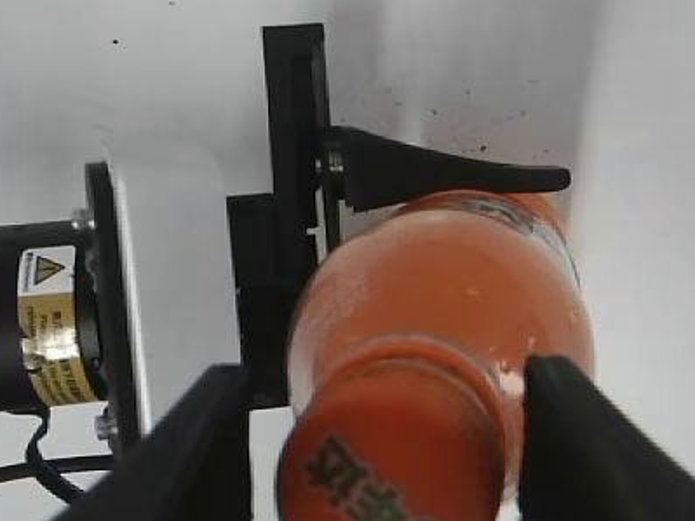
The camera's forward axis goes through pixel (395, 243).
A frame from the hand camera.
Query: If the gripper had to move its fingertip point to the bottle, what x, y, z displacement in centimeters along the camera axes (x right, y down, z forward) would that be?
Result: 0.5, -1.4, 0.8
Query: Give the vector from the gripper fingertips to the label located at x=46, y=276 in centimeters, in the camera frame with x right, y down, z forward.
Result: -9.1, -1.7, 10.4
